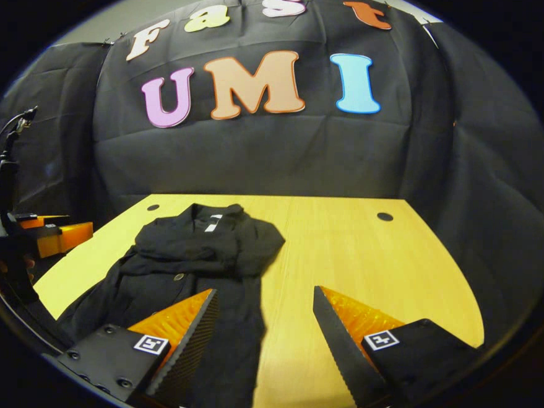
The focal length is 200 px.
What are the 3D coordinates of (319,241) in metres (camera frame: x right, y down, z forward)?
(0.118, 0.100, 0.482)

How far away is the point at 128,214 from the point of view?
2.237ft

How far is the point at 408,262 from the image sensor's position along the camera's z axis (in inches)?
14.71

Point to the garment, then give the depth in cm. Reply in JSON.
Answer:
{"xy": [191, 273], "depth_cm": 35.8}

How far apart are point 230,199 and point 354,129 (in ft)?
1.84

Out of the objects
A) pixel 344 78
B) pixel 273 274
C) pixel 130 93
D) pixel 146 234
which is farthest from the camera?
pixel 130 93

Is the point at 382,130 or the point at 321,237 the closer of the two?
the point at 321,237

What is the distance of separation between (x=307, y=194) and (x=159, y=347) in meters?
0.78

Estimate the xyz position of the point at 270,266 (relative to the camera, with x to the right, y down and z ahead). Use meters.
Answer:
(-0.001, 0.144, 0.401)

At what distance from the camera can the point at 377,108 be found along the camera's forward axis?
623mm

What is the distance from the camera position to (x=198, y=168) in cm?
82.4

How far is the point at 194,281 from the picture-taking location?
34.6cm

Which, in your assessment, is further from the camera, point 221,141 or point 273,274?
point 221,141

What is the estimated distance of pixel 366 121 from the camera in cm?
65.2

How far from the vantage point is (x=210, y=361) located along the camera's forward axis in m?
0.19

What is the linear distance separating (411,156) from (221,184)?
80.5 cm

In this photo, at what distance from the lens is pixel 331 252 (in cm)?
43.4

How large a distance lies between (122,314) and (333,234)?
527mm
